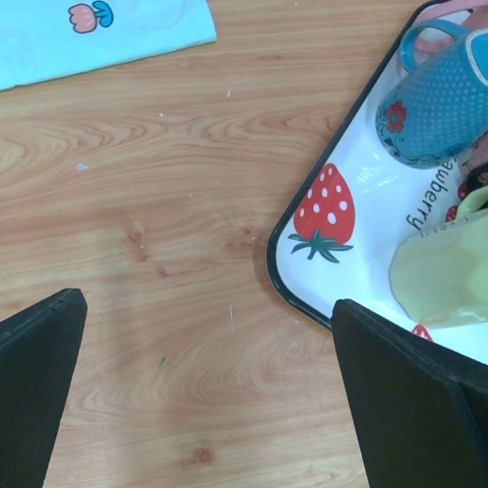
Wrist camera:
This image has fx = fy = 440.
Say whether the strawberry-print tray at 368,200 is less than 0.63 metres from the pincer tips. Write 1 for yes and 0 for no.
1
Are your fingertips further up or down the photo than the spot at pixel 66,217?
Down.
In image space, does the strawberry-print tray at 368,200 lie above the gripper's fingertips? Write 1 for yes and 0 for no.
1.
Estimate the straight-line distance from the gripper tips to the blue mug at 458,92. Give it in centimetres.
28.1 centimetres.
